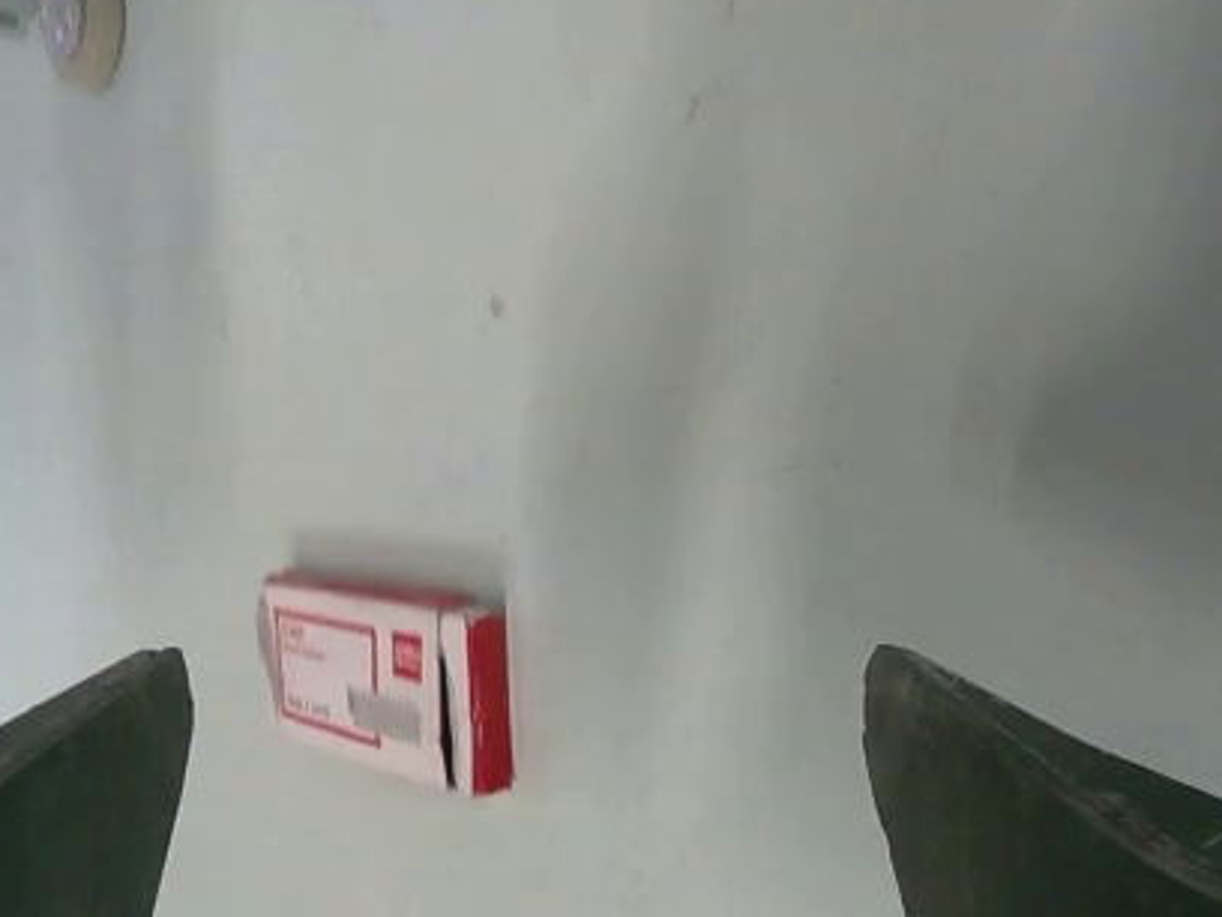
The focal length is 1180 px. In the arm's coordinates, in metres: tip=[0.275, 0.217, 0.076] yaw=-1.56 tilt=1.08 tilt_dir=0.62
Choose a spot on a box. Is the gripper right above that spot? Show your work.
Box: at (387, 675)
Going straight down, the gripper lands at: (783, 625)
Error right in the picture ≈ -0.091 m
Error up in the picture ≈ -0.019 m
Picture right, in the arm's axes = (cos(yaw), sin(yaw)) = (cos(-1.56), sin(-1.56)) = (0.011, -1.000)
Picture up, in the arm's axes = (-sin(yaw), cos(yaw)) = (1.000, 0.011)
Move = error right × picture right + error up × picture up = -0.091 × (0.011, -1.000) + (-0.019) × (1.000, 0.011) = (-0.020, 0.091) m
New position = tip + move = (0.275, 0.217) + (-0.020, 0.091) = (0.255, 0.308) m
Distance to move = √((-0.020)² + 0.091²) = 0.093 m
Lined up (within 0.02 m)? 0.093 ≥ 0.02, so no
